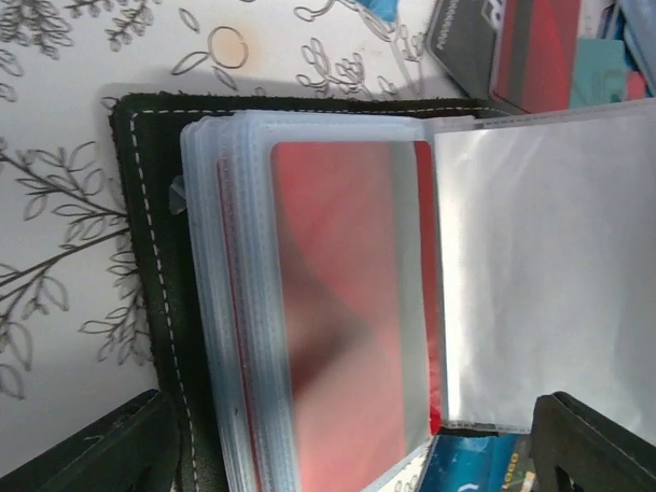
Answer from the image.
**Question:** Could you tell me how far apart the point at (504,95) and the point at (278,433) really are?
**Answer:** Roughly 0.138 m in a straight line.

**Question:** Compute the norm of the vector from the point at (436,174) to the point at (536,93).
**Answer:** They're about 0.084 m apart.

**Question:** Quick one: the point at (504,95) nearer the lens than the point at (278,433)? (yes/no)
**Answer:** No

**Question:** How far back from the lens is the point at (102,486)?
**Answer:** That's 0.070 m.

**Question:** Please report the distance between the lens and the point at (536,93).
**Answer:** Around 0.179 m.

**Question:** Between the point at (472,303) and the point at (240,240), what's closest to the camera?
**Answer:** It's the point at (240,240).

**Question:** Tell me how far into the scene the point at (436,174) sits, measured from the camera.
**Answer:** The camera is 0.127 m from the point at (436,174).

